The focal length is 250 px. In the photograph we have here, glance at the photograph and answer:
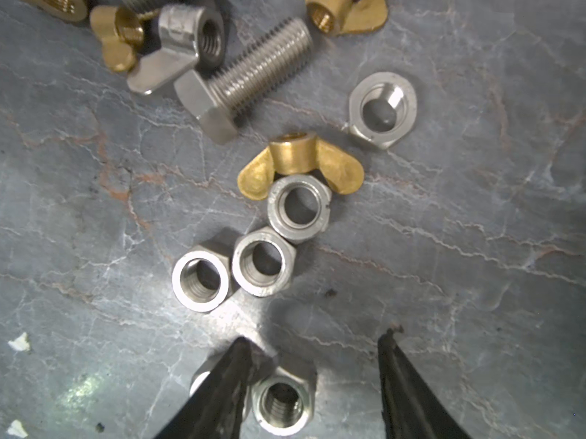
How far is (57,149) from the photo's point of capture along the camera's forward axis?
120 millimetres

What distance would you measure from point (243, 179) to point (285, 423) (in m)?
0.092

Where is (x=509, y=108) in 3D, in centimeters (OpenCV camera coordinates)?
(8.4, -4.0, 8.9)

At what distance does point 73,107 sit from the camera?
118 millimetres

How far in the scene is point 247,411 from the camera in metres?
0.112

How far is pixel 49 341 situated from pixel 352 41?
0.612 feet

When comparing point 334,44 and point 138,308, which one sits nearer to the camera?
point 334,44

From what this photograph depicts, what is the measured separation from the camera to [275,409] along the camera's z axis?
10.6 cm

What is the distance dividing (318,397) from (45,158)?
6.28 inches

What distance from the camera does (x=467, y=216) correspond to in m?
0.094

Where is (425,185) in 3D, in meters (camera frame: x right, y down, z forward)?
(0.054, -0.013, 0.096)

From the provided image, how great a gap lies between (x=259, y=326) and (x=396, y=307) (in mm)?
59

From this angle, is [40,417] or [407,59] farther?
[40,417]

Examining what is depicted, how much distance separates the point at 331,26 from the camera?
0.092 metres

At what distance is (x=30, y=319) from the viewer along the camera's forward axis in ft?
0.422

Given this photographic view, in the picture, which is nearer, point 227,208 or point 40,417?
point 227,208

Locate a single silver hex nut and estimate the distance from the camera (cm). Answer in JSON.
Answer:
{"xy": [281, 402], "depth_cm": 10.9}

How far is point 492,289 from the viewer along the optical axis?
0.095 m
